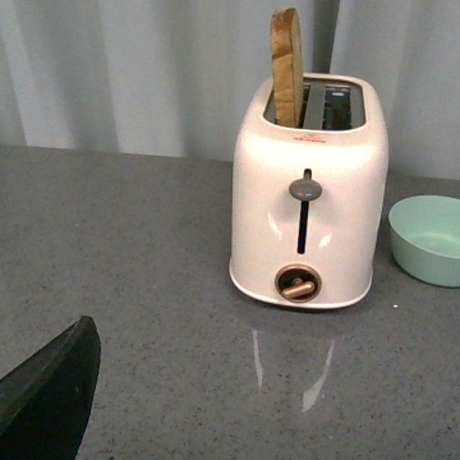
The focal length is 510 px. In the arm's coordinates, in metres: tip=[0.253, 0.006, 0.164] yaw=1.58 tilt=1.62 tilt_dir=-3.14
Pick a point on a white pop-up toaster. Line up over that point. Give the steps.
White pop-up toaster: pixel (308, 182)
Going straight down, the gripper lands: below the image
Error right in the image ≈ 0.035 m
Error up in the image ≈ 0.262 m
Image right, in the arm's axes = (cos(yaw), sin(yaw)) = (cos(1.58), sin(1.58)) = (-0.009, 1.000)
Image up, in the arm's axes = (-sin(yaw), cos(yaw)) = (-1.000, -0.009)
Move = error right * image right + error up * image up = 0.035 * (-0.009, 1.000) + 0.262 * (-1.000, -0.009) = (-0.262, 0.033) m
New position = tip + move = (0.253, 0.006) + (-0.262, 0.033) = (-0.009, 0.039) m
Distance to move = sqrt((-0.262)^2 + 0.033^2) = 0.264 m
Already lined up (within 0.02 m)? 0.264 >= 0.02, so no
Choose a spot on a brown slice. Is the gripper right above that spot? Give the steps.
Brown slice: pixel (285, 32)
Going straight down, the gripper lands: below the image
Error right in the image ≈ 0.020 m
Error up in the image ≈ 0.361 m
Image right, in the arm's axes = (cos(yaw), sin(yaw)) = (cos(1.58), sin(1.58)) = (-0.009, 1.000)
Image up, in the arm's axes = (-sin(yaw), cos(yaw)) = (-1.000, -0.009)
Move = error right * image right + error up * image up = 0.020 * (-0.009, 1.000) + 0.361 * (-1.000, -0.009) = (-0.361, 0.017) m
New position = tip + move = (0.253, 0.006) + (-0.361, 0.017) = (-0.108, 0.023) m
Distance to move = sqrt((-0.361)^2 + 0.017^2) = 0.361 m
Lined up (within 0.02 m)? 0.361 >= 0.02, so no
